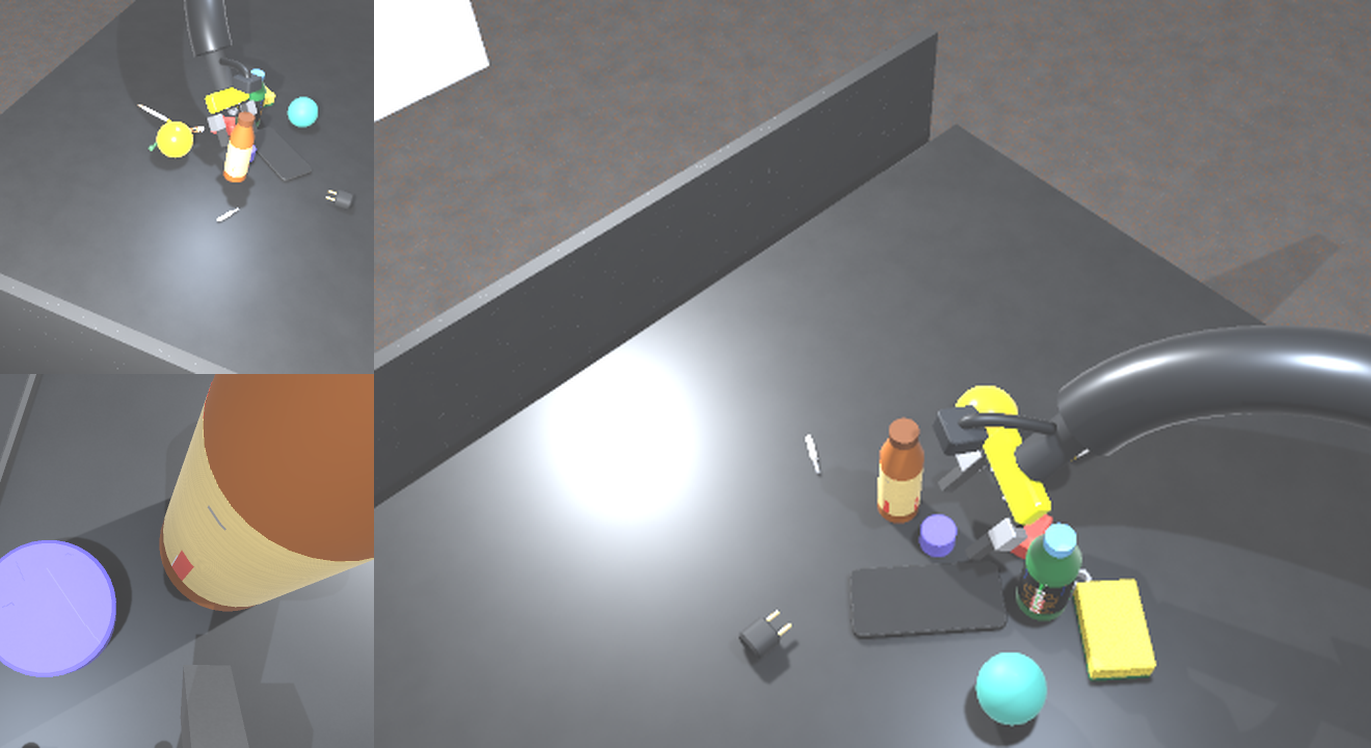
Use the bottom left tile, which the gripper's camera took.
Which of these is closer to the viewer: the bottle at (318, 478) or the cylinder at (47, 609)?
The nearer one is the bottle.
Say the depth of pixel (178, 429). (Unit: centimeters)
The depth is 17.9 centimeters.
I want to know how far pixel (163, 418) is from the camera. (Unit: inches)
Somewhere near 7.0 inches.
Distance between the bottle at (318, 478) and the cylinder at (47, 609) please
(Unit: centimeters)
Just about 9.2 centimeters.
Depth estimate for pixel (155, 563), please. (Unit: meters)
Depth: 0.168 meters.
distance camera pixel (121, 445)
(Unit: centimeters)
17.5 centimeters.
